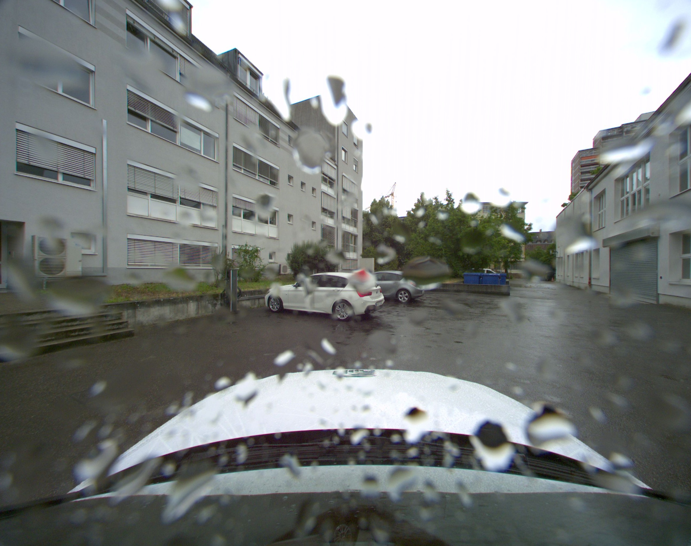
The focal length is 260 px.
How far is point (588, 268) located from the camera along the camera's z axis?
22.1m

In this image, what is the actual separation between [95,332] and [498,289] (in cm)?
1686

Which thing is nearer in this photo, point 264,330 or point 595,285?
point 264,330

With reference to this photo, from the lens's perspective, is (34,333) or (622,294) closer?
(34,333)

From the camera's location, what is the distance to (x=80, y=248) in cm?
908

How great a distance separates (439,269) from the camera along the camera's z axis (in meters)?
24.6

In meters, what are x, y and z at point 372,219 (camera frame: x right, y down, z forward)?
(3.51, -8.26, 41.99)

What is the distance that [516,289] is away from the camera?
20.9m

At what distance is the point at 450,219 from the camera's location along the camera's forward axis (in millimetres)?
24799

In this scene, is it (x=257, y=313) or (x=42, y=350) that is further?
(x=257, y=313)

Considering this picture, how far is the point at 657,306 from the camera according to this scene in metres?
10.7

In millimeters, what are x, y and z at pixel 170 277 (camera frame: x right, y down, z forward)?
(-8589, 289, 12357)

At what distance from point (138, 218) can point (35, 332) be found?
7.92 meters

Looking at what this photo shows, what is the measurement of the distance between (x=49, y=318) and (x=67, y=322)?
0.31 m

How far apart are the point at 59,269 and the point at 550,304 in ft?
61.9

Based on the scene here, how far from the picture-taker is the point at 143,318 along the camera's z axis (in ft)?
21.5

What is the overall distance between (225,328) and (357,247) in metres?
26.8

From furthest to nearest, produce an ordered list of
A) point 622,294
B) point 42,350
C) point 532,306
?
point 622,294, point 532,306, point 42,350

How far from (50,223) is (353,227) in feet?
83.4

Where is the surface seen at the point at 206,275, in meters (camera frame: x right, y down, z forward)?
(-7.80, 0.23, 14.01)

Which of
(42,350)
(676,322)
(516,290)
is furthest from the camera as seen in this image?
(516,290)

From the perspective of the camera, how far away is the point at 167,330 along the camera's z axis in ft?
22.5

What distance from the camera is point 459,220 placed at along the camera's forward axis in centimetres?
2415
